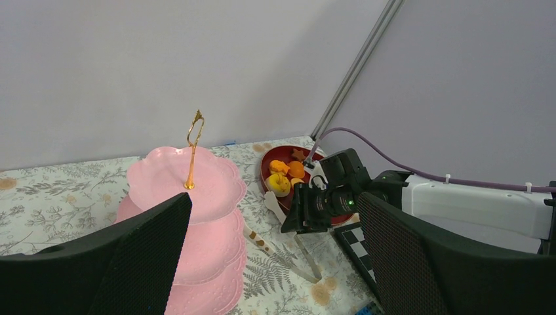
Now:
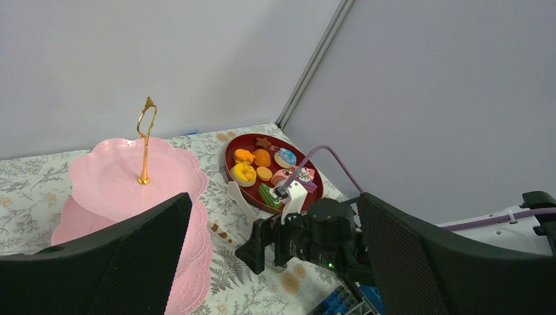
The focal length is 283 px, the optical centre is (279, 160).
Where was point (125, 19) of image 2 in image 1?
[178, 40]
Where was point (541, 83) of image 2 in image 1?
out of view
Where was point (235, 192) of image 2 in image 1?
[272, 202]
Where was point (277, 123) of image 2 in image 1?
[312, 135]
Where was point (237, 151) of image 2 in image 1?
[273, 162]
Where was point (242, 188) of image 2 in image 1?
[277, 198]
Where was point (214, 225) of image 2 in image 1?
[252, 233]
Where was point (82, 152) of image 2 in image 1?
[133, 158]
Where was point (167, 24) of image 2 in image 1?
[213, 43]
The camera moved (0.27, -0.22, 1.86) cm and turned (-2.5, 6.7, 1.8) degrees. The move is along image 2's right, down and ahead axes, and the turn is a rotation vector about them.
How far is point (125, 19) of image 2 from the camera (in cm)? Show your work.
Match in image 1: (178, 40)
Lens distortion: small
With the camera's turn undone = (178, 40) rotated by (2.5, -6.7, -1.8) degrees = (132, 22)
Parallax in x = 132 − 125 = 7 px, too small to triangulate
Depth by eye ≈ 47.8 cm
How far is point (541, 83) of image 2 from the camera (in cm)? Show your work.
Match in image 1: out of view, so can't triangulate
Depth by eye ≈ 59.9 cm
